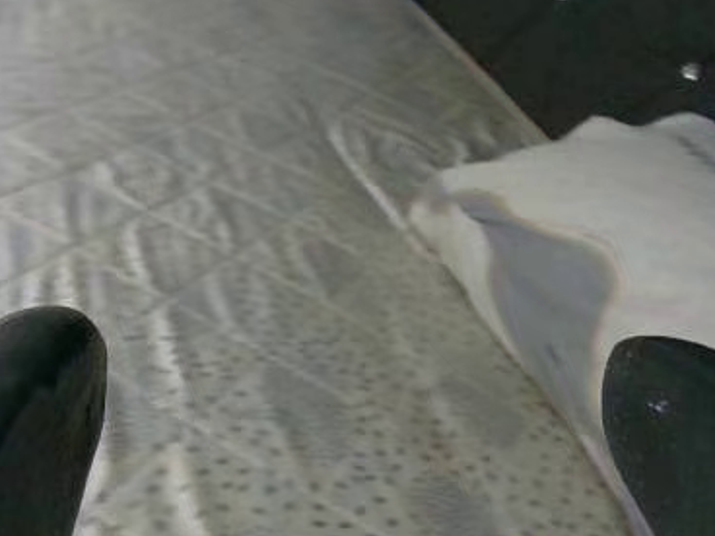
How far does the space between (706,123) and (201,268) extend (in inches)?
20.77

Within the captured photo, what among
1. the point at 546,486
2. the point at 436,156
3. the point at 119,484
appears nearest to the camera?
the point at 119,484

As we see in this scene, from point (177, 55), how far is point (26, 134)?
30.1 centimetres

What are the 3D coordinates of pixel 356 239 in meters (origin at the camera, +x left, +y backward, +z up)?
(0.001, -0.786, 0.027)

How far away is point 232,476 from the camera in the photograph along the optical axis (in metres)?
0.508

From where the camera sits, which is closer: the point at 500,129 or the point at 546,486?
the point at 546,486

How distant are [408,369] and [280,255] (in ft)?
0.554

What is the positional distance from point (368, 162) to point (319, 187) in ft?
0.326

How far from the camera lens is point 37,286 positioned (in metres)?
0.605

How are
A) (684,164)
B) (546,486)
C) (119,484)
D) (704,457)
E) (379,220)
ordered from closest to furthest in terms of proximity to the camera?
(704,457) < (119,484) < (546,486) < (684,164) < (379,220)

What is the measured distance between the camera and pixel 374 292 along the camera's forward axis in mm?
723

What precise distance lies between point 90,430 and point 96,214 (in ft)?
2.123

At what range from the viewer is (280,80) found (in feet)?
3.426

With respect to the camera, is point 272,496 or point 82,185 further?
point 82,185

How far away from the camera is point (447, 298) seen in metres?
0.748

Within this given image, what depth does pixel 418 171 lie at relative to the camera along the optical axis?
941mm

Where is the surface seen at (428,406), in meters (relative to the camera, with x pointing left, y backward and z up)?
(-0.056, -0.619, -0.110)

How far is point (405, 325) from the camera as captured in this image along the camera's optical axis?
69.6cm

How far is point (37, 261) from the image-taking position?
631 mm

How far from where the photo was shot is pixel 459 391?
646mm

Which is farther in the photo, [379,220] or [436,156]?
[436,156]

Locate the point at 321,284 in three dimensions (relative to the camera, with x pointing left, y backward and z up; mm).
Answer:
(33, -709, -16)

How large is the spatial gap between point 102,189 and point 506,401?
418mm
